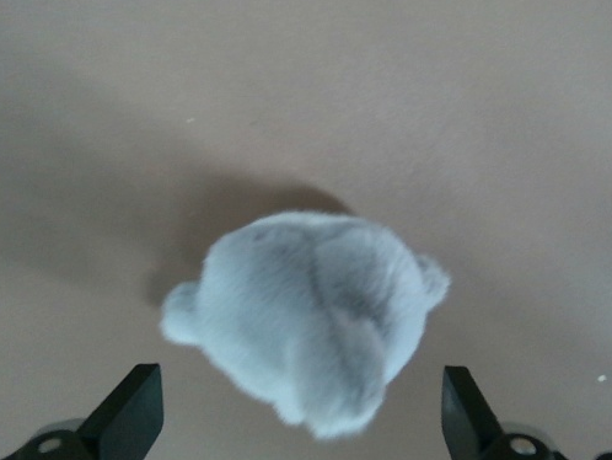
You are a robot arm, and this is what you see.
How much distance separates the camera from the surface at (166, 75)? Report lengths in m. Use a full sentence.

The surface at (166, 75) is at a depth of 0.191 meters.

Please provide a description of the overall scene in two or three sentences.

A pale bluish-grey plush object with two small rounded protrusions rests on a plain beige-grey surface, casting a shadow behind it. Two dark gripper fingers are visible at the lower left and lower right edges of the view.

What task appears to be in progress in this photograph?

The gripper appears to be positioned to grasp the soft plush object.

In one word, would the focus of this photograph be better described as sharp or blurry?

Blurry

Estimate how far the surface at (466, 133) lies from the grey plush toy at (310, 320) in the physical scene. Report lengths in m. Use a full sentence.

A straight line from the grey plush toy at (310, 320) to the surface at (466, 133) would be 0.125 meters long.

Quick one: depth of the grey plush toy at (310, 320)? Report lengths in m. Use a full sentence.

From where the picture was taken, the grey plush toy at (310, 320) is about 0.155 meters away.

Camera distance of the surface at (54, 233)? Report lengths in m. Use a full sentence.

The depth of the surface at (54, 233) is 0.205 meters.

